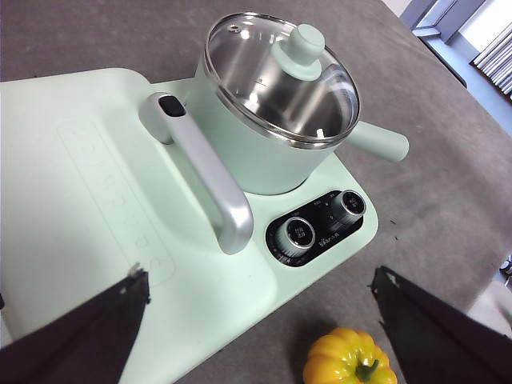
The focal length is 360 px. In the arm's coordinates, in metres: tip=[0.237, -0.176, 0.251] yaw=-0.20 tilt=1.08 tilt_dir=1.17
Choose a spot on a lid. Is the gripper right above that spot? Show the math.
Lid: pixel (282, 76)
Spot straight below the gripper: (184, 376)
Error right in the picture ≈ 0.038 m
Error up in the picture ≈ 0.223 m
Picture right, in the arm's axes = (cos(yaw), sin(yaw)) = (cos(-0.20), sin(-0.20)) = (0.980, -0.199)
Picture up, in the arm's axes = (-sin(yaw), cos(yaw)) = (0.199, 0.980)
Move = error right · picture right + error up · picture up = 0.038 · (0.980, -0.199) + 0.223 · (0.199, 0.980) = (0.082, 0.211) m
New position = tip + move = (0.237, -0.176) + (0.082, 0.211) = (0.319, 0.035) m
Distance to move = √(0.082² + 0.211²) = 0.226 m
Lined up (within 0.02 m)? 0.226 ≥ 0.02, so no
